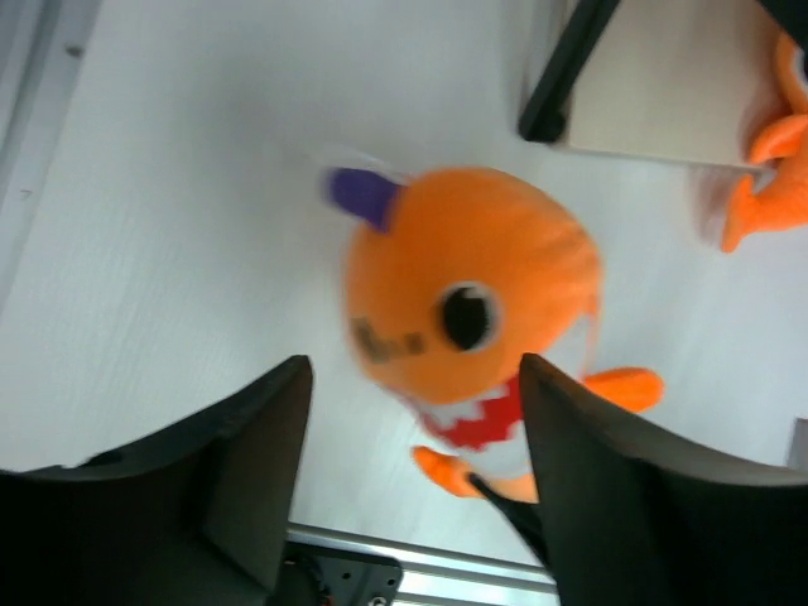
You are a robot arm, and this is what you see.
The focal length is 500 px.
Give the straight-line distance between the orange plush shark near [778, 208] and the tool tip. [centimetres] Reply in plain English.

Approximately 39 cm.

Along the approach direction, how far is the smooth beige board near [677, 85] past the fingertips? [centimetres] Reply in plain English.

About 28 cm, forward only.

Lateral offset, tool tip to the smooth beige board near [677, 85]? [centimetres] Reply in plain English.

Maybe 20 cm to the right.

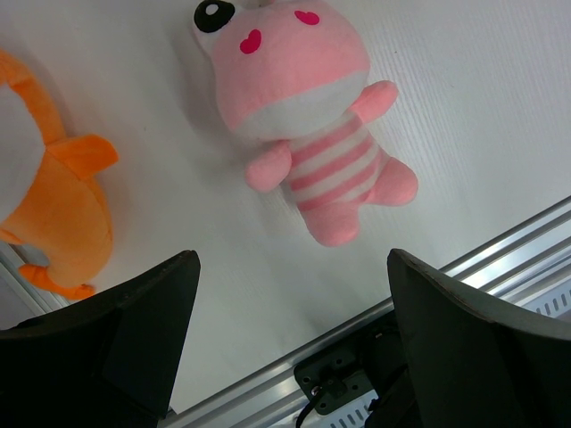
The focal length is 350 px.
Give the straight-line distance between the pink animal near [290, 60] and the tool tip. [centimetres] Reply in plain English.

Approximately 13 cm.

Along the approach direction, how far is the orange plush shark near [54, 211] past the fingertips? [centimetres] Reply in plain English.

About 7 cm, forward only.

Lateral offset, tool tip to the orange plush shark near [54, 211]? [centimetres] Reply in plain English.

Maybe 16 cm to the left.

